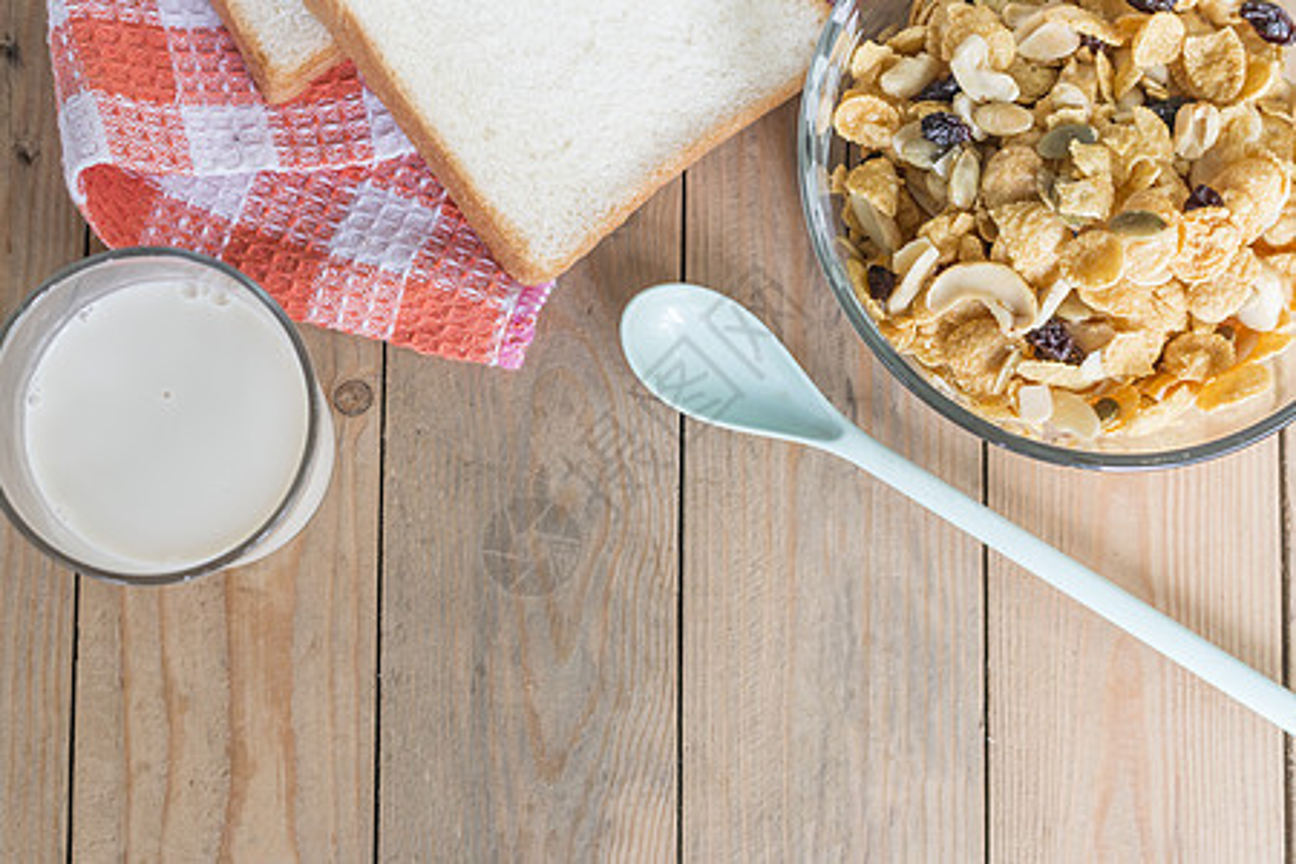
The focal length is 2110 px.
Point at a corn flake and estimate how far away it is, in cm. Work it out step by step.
Position in the image: (1029, 240)
Endpoints: (1015, 203), (1044, 280)
Size in the image = sqrt((1044 - 1015)^2 + (280 - 203)^2) = 82 px
Actual size ≈ 1.7 cm
Depth = focal length * actual size / size in the image = 2110 * 1.7 / 82 = 43.7 cm
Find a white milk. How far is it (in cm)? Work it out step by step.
Position in the image: (168, 421)
Endpoints: (82, 540), (254, 300)
Size in the image = sqrt((254 - 82)^2 + (540 - 300)^2) = 295 px
Actual size ≈ 6.5 cm
Depth = focal length * actual size / size in the image = 2110 * 6.5 / 295 = 46.5 cm
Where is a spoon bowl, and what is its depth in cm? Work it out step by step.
Position in the image: (724, 367)
Endpoints: (626, 309), (839, 436)
Size in the image = sqrt((839 - 626)^2 + (436 - 309)^2) = 248 px
Actual size ≈ 5.8 cm
Depth = focal length * actual size / size in the image = 2110 * 5.8 / 248 = 49.3 cm
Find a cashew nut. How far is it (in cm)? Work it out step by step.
Position in the image: (986, 295)
Endpoints: (931, 283), (1038, 306)
Size in the image = sqrt((1038 - 931)^2 + (306 - 283)^2) = 109 px
Actual size ≈ 2.3 cm
Depth = focal length * actual size / size in the image = 2110 * 2.3 / 109 = 44.5 cm
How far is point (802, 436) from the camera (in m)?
0.49
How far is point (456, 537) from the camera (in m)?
0.50
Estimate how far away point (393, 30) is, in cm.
48.2
